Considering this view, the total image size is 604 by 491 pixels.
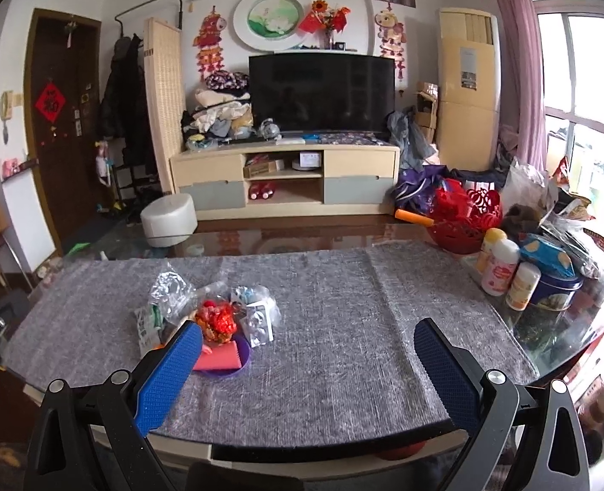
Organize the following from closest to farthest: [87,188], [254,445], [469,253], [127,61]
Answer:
[254,445] < [469,253] < [127,61] < [87,188]

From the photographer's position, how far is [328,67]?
159.4 cm

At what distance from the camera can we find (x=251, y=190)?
174.8cm

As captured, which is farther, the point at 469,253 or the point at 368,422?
the point at 469,253

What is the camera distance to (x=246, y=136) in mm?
1742

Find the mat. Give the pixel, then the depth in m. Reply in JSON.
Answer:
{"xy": [349, 302], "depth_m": 0.424}

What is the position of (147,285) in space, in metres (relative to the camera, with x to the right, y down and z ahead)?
(-0.324, 0.081, 0.475)

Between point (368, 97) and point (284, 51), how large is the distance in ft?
2.45

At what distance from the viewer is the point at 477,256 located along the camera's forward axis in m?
0.51

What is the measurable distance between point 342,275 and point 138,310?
1.271 ft

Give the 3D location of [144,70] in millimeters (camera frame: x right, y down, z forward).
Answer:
(-975, -1081, 1131)

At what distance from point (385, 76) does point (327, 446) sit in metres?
2.14

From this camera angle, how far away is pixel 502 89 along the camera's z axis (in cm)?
123.6

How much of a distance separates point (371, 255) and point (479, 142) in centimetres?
161.2

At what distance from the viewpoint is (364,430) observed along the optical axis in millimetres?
232

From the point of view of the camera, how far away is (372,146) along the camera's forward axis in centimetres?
149.6

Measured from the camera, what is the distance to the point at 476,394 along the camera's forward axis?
0.06 m

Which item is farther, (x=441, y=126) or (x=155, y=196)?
(x=155, y=196)
